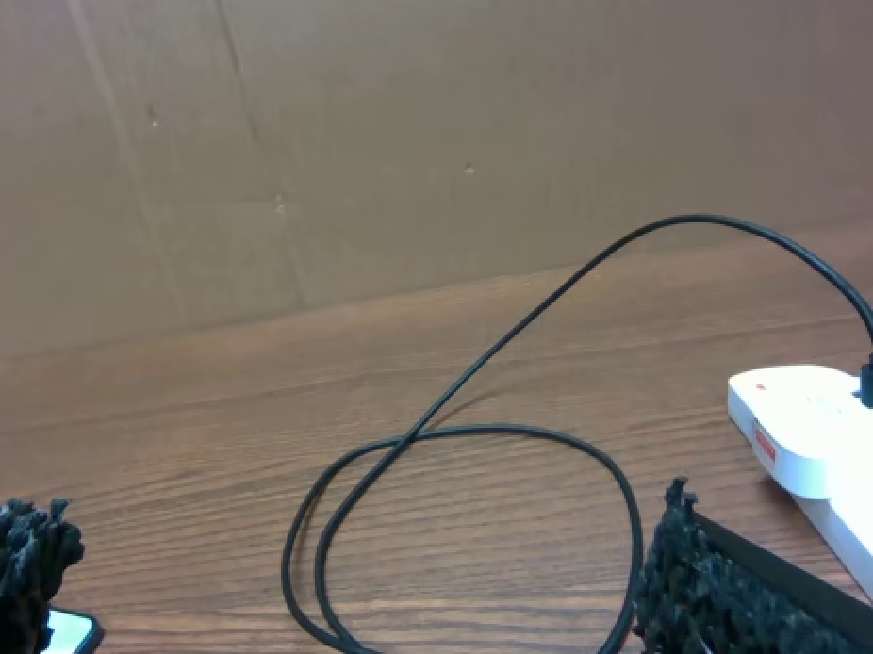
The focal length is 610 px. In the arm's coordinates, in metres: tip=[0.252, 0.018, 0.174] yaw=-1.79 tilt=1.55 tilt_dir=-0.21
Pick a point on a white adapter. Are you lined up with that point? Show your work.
White adapter: at (860, 458)
Where the gripper would land if lowered straight down: below the picture
Offset right in the picture ≈ 0.183 m
Offset up in the picture ≈ 0.134 m
Picture right, in the arm's axes = (cos(yaw), sin(yaw)) = (cos(-1.79), sin(-1.79)) = (-0.217, -0.976)
Picture up, in the arm's axes = (-sin(yaw), cos(yaw)) = (0.976, -0.217)
Move = offset right × picture right + offset up × picture up = 0.183 × (-0.217, -0.976) + 0.134 × (0.976, -0.217) = (0.091, -0.208) m
Target = tip + move = (0.252, 0.018) + (0.091, -0.208) = (0.343, -0.190) m
Length of the move = √(0.091² + (-0.208)²) = 0.227 m
Lined up (within 0.02 m)? 0.227 ≥ 0.02, so no
